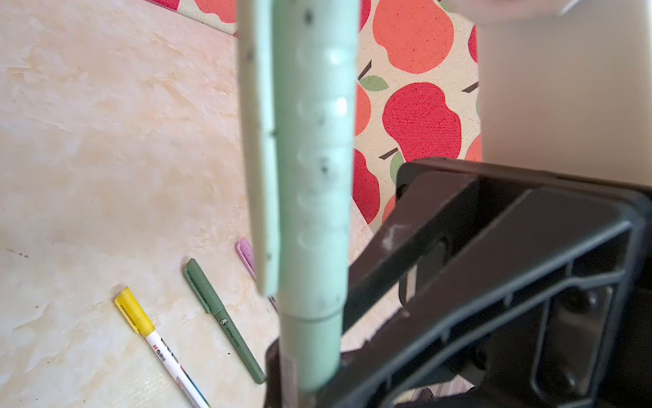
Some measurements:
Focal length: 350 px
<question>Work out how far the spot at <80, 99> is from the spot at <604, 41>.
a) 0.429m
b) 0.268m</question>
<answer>a</answer>
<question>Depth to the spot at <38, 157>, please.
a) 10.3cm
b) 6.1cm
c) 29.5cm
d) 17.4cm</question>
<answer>c</answer>
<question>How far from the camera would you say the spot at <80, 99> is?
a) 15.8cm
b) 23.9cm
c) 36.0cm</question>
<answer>c</answer>
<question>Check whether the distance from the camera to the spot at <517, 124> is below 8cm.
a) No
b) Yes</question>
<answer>a</answer>
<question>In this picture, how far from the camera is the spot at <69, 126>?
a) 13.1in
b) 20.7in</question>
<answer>a</answer>
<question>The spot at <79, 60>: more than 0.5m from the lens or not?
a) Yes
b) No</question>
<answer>b</answer>
